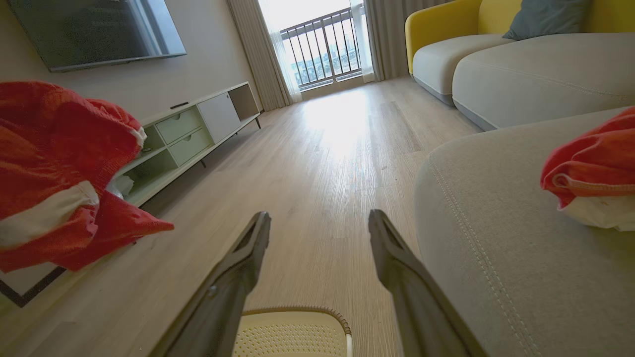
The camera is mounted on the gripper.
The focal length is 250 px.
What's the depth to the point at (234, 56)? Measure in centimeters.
307.3 cm.

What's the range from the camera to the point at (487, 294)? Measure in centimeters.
23.6 cm.

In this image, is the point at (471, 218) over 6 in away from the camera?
Yes.

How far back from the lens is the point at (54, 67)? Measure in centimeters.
122.0 cm.

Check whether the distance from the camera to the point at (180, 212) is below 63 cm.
No.

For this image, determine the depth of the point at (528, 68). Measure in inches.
30.3 in.

